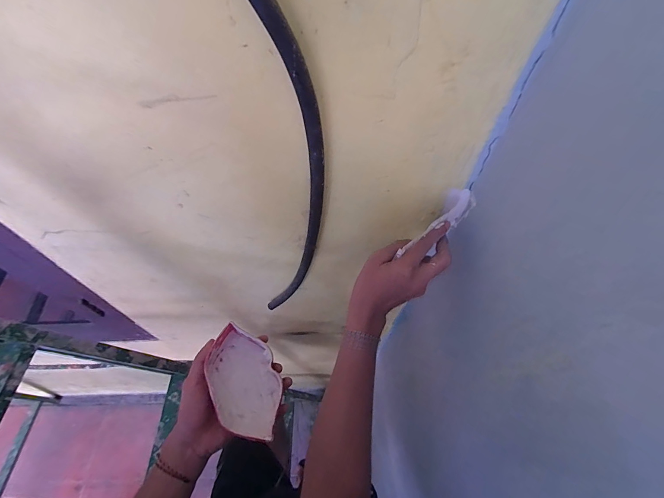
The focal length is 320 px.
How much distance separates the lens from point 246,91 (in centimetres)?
30.7

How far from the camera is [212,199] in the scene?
0.441m

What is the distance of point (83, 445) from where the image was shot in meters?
1.397

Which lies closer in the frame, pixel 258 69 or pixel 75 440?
pixel 258 69

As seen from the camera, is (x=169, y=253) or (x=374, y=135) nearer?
(x=374, y=135)

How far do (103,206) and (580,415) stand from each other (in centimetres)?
60.2

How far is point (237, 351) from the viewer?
475 millimetres

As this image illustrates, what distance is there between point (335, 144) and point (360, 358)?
10.34 inches

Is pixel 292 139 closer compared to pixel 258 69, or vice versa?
pixel 258 69

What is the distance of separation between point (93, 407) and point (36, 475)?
0.272 metres

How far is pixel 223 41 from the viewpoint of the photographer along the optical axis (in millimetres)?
270

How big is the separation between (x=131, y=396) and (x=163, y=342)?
0.852 metres

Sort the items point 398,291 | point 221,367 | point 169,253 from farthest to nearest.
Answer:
point 169,253 → point 221,367 → point 398,291

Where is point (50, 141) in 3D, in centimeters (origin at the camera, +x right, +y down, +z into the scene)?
(-30.2, -11.6, 34.9)

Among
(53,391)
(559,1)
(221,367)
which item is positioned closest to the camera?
(559,1)

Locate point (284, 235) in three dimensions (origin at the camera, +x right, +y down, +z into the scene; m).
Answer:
(-0.074, -0.022, 0.506)

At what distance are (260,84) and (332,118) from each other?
0.076 metres

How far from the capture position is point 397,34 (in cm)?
27.2

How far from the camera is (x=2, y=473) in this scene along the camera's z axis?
3.740 ft

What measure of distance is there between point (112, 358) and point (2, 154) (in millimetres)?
291

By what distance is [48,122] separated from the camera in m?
0.328

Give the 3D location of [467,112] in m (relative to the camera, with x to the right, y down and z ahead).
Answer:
(0.139, -0.140, 0.333)

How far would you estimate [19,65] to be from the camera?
11.14 inches
